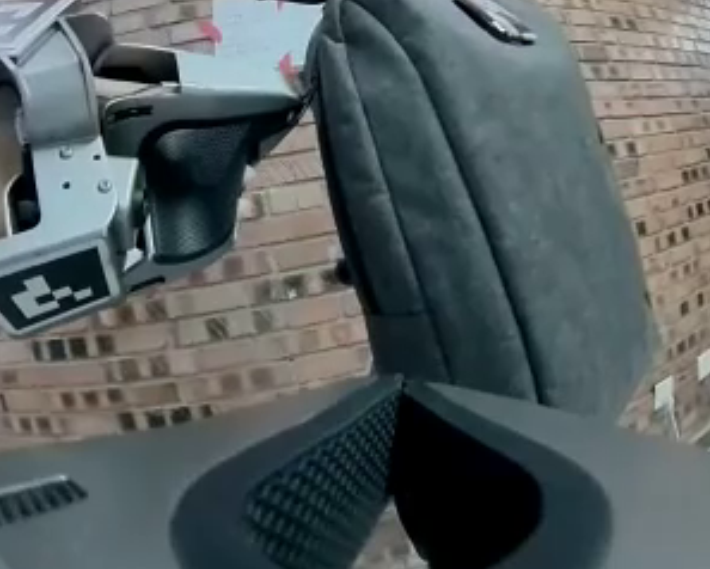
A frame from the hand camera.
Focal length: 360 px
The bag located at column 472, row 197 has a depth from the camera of 178 mm.
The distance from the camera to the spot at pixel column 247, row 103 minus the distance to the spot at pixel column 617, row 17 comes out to -596 mm.
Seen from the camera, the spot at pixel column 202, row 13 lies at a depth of 666 mm.
